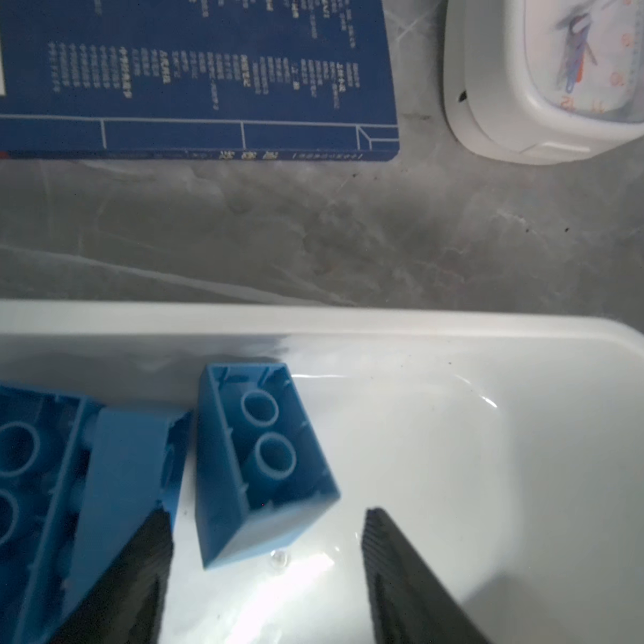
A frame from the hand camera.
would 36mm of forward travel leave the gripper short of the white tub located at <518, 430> Yes
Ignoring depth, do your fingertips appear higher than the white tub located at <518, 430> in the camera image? No
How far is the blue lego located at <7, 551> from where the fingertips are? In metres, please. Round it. 0.06
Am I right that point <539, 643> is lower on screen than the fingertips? Yes
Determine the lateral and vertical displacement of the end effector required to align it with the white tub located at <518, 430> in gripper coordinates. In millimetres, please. right: 110 / down: 22
